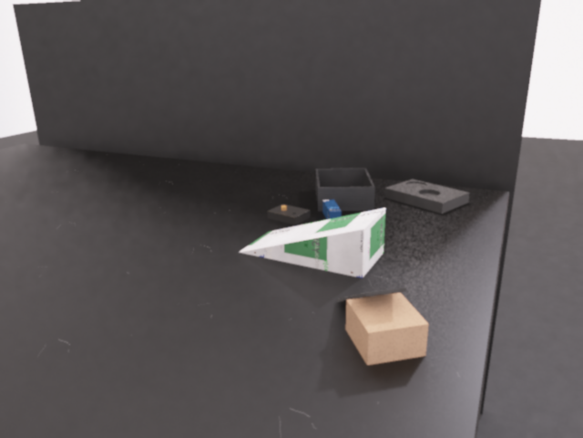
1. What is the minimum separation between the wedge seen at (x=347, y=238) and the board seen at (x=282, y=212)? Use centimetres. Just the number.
5
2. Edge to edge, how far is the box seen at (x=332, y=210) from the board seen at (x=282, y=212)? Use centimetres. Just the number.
3
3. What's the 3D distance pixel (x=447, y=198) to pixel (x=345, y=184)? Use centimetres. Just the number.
22
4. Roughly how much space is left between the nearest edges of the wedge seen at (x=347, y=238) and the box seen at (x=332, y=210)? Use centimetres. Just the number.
8
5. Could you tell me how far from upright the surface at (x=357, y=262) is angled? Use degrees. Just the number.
0
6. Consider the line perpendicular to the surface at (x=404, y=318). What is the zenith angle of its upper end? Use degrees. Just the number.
0
